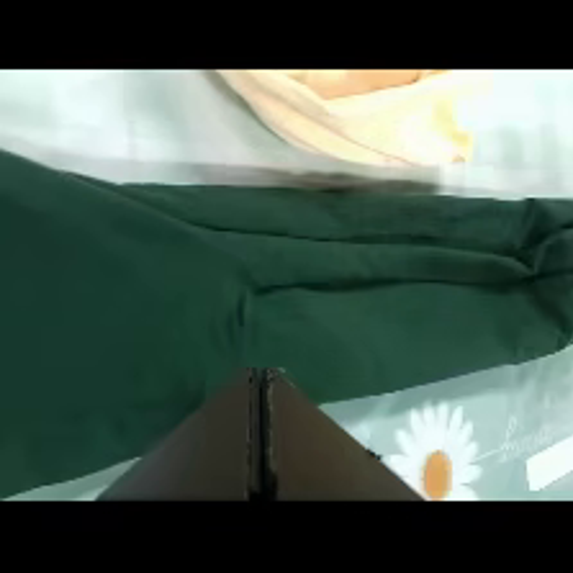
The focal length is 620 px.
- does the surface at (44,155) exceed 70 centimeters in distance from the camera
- no
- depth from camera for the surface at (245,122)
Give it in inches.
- 15.3 inches
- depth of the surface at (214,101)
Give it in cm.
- 37.4 centimeters
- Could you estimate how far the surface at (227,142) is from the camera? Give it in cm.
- 37.8 centimeters
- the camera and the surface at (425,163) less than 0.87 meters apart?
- yes
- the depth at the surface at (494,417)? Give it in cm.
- 53.9 centimeters
